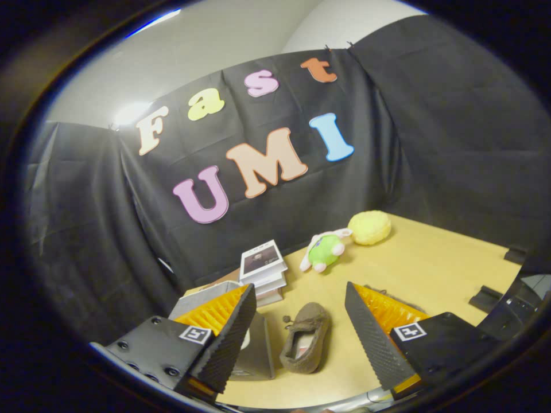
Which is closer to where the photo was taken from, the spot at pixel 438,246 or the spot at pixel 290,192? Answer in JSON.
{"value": "spot at pixel 438,246"}

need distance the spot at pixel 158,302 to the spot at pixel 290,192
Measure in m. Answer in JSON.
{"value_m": 1.07}

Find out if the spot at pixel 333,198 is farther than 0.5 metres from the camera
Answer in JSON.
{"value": true}

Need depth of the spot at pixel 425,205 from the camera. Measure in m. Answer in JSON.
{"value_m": 0.95}

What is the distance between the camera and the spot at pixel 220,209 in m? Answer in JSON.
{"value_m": 1.07}

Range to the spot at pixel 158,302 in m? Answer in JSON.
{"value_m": 0.76}

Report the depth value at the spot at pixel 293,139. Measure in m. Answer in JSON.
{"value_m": 1.04}

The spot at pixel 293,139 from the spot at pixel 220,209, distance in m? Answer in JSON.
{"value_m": 0.63}

